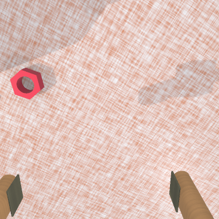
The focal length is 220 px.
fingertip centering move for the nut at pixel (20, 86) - Left by 79 mm / up by 45 mm
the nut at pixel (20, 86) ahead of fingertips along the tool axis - 93 mm
